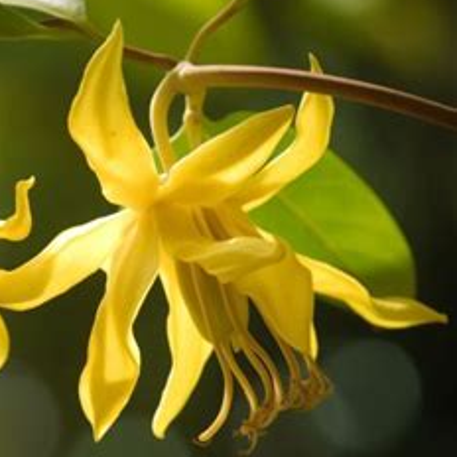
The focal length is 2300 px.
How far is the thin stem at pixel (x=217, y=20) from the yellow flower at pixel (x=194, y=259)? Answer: 57 mm
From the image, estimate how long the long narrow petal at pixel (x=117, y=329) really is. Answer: 43 mm
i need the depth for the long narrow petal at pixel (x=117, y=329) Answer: 437 mm
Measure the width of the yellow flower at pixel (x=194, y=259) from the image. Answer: 72 mm
